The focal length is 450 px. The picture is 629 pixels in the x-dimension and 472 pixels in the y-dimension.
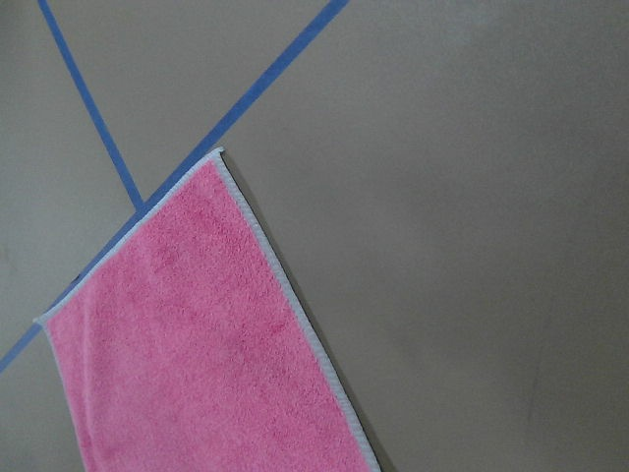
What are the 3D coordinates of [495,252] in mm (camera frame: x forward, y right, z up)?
(217, 87, -9)

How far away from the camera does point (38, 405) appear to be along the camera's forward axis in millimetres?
397

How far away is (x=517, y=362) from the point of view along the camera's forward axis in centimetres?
21.0

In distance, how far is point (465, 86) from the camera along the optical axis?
0.23 meters

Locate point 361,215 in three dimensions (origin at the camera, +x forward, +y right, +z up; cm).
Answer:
(25.3, 2.6, 1.0)

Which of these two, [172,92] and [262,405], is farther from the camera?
[172,92]

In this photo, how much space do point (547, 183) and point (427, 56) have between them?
0.09 meters

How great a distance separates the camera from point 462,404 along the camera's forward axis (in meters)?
0.22

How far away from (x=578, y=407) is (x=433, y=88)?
16.5cm

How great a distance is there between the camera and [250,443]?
27.4cm

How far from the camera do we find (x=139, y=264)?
1.105 feet

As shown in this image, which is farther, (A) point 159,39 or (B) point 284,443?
(A) point 159,39

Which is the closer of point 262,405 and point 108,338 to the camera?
point 262,405

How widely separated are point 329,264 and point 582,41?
0.16 meters

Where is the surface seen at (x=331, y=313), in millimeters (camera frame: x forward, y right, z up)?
(258, 10, -45)

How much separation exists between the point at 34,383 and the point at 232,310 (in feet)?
0.80

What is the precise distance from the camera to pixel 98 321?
1.174ft

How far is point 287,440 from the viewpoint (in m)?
0.26

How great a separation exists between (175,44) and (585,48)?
265mm

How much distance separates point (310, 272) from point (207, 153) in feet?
0.38

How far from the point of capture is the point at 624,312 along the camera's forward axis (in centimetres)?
19.0

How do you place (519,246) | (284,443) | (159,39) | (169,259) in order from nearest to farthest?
(519,246), (284,443), (169,259), (159,39)

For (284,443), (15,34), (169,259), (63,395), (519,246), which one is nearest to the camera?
(519,246)
